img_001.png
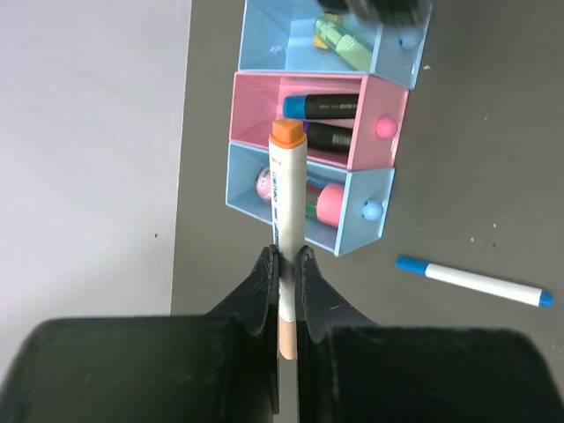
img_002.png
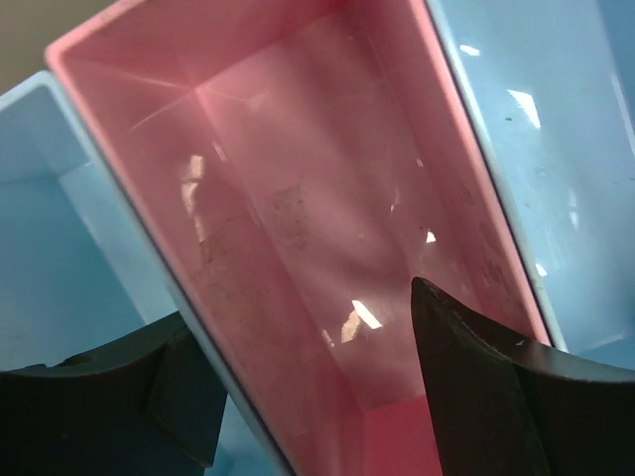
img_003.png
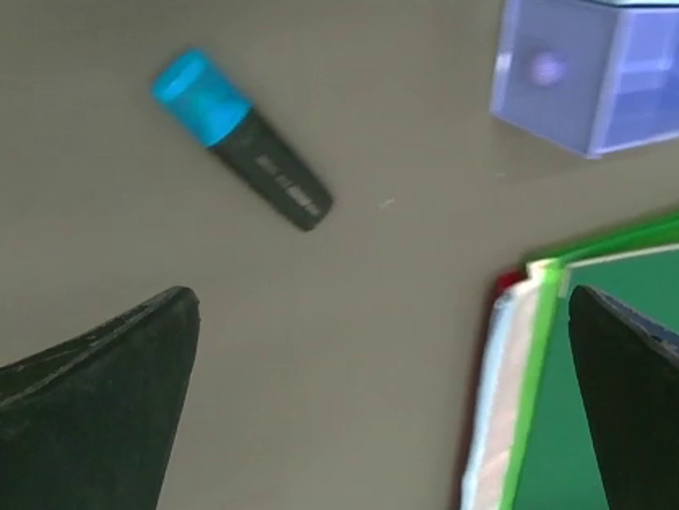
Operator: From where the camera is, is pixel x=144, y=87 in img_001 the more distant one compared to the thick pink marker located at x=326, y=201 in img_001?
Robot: Yep
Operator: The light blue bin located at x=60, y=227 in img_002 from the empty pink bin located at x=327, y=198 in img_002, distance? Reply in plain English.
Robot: I'd say 10.6 cm.
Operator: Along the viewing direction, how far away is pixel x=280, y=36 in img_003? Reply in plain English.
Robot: 28.2 cm or so.
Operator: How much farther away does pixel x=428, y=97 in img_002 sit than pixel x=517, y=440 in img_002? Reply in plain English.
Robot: It's 2.7 cm farther away.
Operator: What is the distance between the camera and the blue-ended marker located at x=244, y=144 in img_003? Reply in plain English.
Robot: It's 27.8 cm away.
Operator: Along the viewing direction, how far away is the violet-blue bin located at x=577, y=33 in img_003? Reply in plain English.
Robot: Close to 30.2 cm.
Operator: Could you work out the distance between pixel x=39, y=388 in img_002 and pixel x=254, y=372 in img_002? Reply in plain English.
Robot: It comes to 6.0 cm.
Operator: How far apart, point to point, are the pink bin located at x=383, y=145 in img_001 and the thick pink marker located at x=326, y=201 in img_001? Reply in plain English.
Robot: About 7.4 cm apart.
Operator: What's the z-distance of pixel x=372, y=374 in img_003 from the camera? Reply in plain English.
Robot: About 40.9 cm.
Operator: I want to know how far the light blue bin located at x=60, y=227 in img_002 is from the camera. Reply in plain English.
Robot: 15.1 cm.
